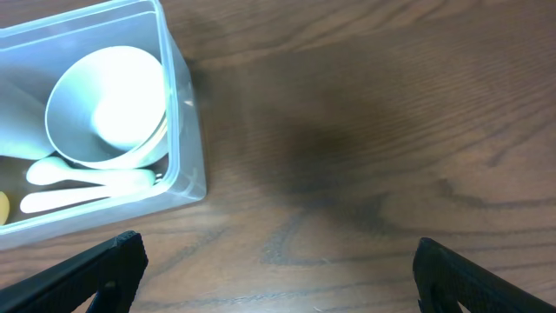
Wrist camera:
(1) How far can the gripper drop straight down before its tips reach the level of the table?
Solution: 176 millimetres
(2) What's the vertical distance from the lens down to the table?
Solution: 276 millimetres
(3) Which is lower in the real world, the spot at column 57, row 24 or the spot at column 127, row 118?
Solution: The spot at column 127, row 118
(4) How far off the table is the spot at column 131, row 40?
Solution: 65 millimetres
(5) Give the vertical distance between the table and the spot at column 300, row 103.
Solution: 0 millimetres
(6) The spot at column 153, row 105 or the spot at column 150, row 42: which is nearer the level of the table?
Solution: The spot at column 153, row 105
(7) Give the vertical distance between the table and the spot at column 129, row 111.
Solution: 27 millimetres
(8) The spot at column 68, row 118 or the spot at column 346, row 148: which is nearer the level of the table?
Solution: The spot at column 346, row 148
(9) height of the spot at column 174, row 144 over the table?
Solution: 92 millimetres
